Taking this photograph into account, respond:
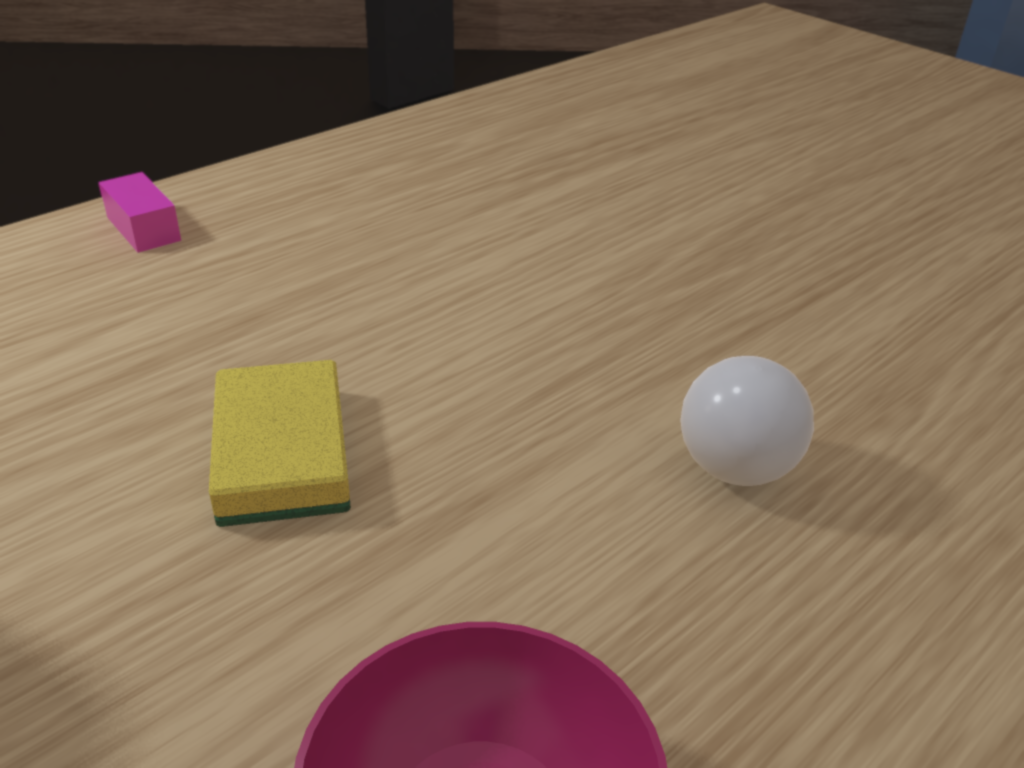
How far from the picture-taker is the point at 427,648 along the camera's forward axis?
14.90 inches

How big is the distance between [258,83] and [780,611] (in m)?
2.554

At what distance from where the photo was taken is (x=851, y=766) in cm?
38.3

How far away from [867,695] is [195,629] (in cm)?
29.0

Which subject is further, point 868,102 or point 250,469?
point 868,102

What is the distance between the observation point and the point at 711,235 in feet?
2.389

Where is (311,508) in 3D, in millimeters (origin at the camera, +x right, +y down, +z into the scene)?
(-99, 61, 478)

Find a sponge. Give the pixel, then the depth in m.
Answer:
(277,444), 0.487 m

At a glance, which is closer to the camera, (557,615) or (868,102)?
(557,615)

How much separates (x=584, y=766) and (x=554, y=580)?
102mm

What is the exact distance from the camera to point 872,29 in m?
2.990

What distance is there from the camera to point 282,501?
1.543 feet

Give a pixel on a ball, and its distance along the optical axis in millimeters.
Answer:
[747, 420], 468 millimeters

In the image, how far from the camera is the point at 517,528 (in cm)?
48.0

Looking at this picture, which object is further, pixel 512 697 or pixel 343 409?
pixel 343 409

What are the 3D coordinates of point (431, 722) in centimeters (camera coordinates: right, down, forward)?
(-3.1, 13.2, 37.9)

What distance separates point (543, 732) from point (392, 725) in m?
0.059

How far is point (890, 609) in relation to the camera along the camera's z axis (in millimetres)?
447

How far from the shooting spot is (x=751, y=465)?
0.474m
